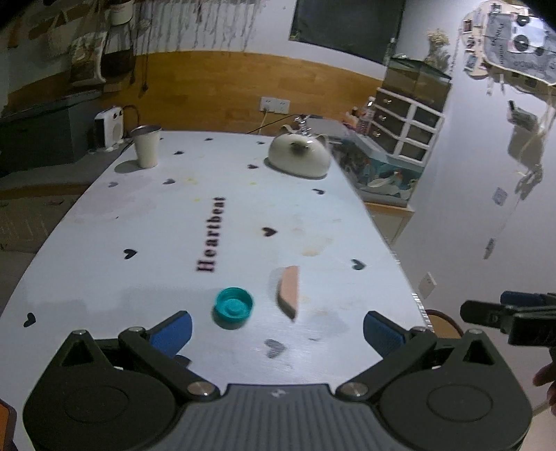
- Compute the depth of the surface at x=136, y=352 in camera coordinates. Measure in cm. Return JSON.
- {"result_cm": 7.4}
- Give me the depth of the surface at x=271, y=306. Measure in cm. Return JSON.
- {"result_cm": 35.8}
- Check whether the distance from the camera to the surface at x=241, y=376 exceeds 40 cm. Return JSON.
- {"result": false}
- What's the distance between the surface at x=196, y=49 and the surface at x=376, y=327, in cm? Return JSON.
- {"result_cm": 160.9}
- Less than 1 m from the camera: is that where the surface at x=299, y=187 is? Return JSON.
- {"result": true}
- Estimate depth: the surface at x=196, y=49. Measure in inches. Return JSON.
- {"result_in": 42.2}
